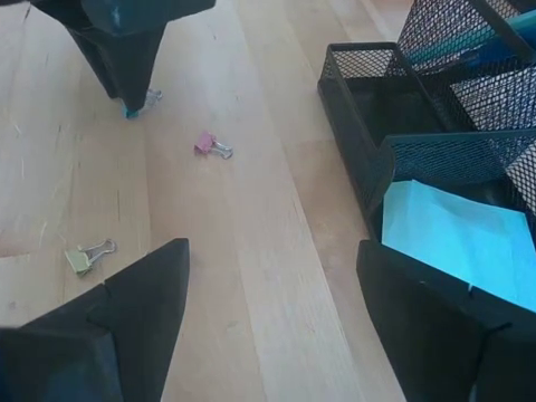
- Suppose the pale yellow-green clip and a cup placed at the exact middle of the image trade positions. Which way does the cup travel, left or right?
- left
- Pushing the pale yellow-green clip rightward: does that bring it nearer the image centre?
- yes
